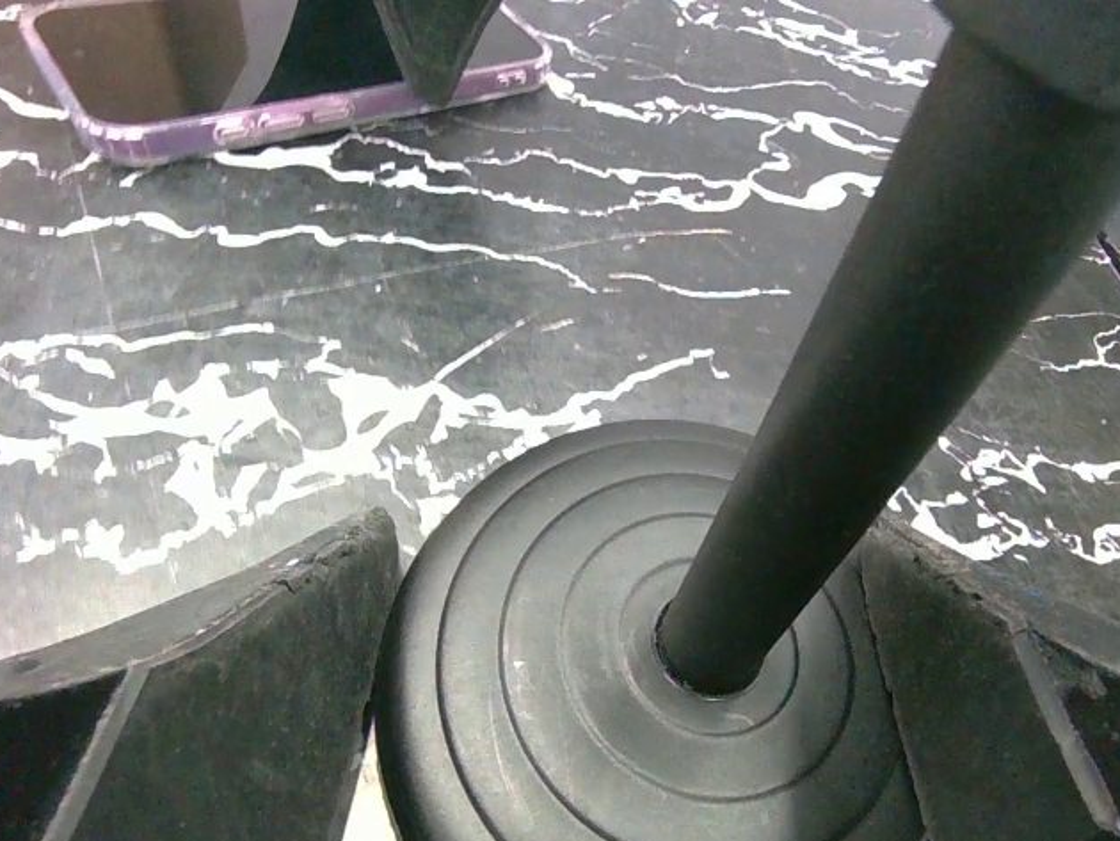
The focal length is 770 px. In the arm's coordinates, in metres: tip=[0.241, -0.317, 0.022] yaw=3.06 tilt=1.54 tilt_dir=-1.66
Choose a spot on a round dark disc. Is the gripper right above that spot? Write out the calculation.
Round dark disc: at (553, 754)
Where the gripper would land: (630, 525)
Error right in the picture ≈ -0.013 m
Error up in the picture ≈ -0.047 m
Picture right, in the arm's axes = (cos(yaw), sin(yaw)) = (cos(3.06), sin(3.06)) = (-0.997, 0.082)
Picture up, in the arm's axes = (-sin(yaw), cos(yaw)) = (-0.082, -0.997)
Move = error right × picture right + error up × picture up = -0.013 × (-0.997, 0.082) + (-0.047) × (-0.082, -0.997) = (0.017, 0.046) m
Goal = tip + move = (0.241, -0.317) + (0.017, 0.046) = (0.258, -0.271) m
Length of the move = √(0.017² + 0.046²) = 0.049 m
Lined up (within 0.02 m)? 0.049 ≥ 0.02, so no
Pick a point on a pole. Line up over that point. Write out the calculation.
Pole: at (1014, 168)
Where the gripper would land: (630, 525)
Error right in the picture ≈ 0.005 m
Error up in the picture ≈ -0.036 m, after correcting for the viewing angle (in raw pixels, the point is above the landing spot)
Picture right, in the arm's axes = (cos(yaw), sin(yaw)) = (cos(3.06), sin(3.06)) = (-0.997, 0.082)
Picture up, in the arm's axes = (-sin(yaw), cos(yaw)) = (-0.082, -0.997)
Move = error right × picture right + error up × picture up = 0.005 × (-0.997, 0.082) + (-0.036) × (-0.082, -0.997) = (-0.002, 0.036) m
Goal = tip + move = (0.241, -0.317) + (-0.002, 0.036) = (0.239, -0.281) m
Length of the move = √((-0.002)² + 0.036²) = 0.036 m
Lined up already (within 0.02 m)? 0.036 ≥ 0.02, so no
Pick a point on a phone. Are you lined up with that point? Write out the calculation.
Phone: at (187, 79)
Where the gripper would land: (630, 525)
Error right in the picture ≈ -0.137 m
Error up in the picture ≈ 0.149 m
Picture right, in the arm's axes = (cos(yaw), sin(yaw)) = (cos(3.06), sin(3.06)) = (-0.997, 0.082)
Picture up, in the arm's axes = (-sin(yaw), cos(yaw)) = (-0.082, -0.997)
Move = error right × picture right + error up × picture up = -0.137 × (-0.997, 0.082) + 0.149 × (-0.082, -0.997) = (0.124, -0.160) m
Goal = tip + move = (0.241, -0.317) + (0.124, -0.160) = (0.365, -0.477) m
Length of the move = √(0.124² + (-0.160)²) = 0.202 m
Lined up (within 0.02 m)? 0.202 ≥ 0.02, so no
